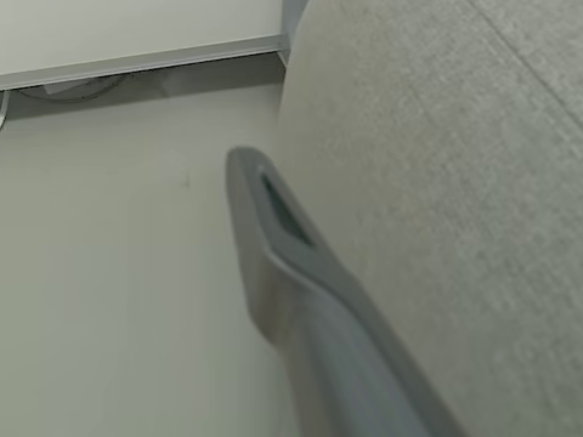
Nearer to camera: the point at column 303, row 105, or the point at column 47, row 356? the point at column 303, row 105
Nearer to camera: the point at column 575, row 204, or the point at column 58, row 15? the point at column 575, row 204
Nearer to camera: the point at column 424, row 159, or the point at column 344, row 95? the point at column 424, row 159
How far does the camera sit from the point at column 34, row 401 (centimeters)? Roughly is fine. 44 centimetres
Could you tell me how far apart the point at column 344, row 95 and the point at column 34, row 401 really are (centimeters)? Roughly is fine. 34 centimetres
